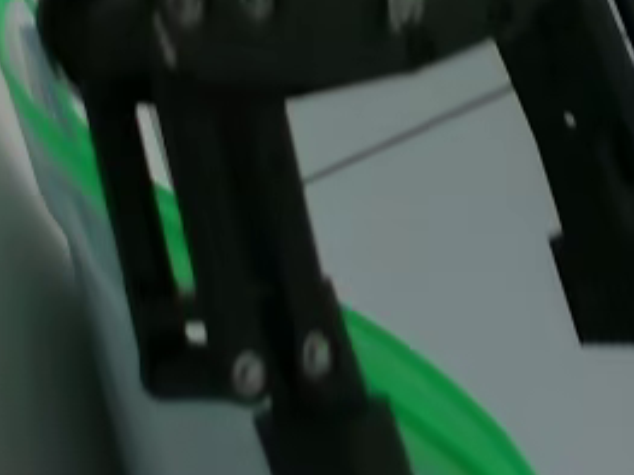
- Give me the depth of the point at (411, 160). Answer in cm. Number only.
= 52.6
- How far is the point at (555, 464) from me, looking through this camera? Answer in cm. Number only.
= 48.3
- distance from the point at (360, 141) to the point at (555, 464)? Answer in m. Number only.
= 0.136
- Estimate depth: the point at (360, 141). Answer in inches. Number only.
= 21.1
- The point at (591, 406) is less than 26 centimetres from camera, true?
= No
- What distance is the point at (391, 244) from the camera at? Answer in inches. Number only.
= 20.4
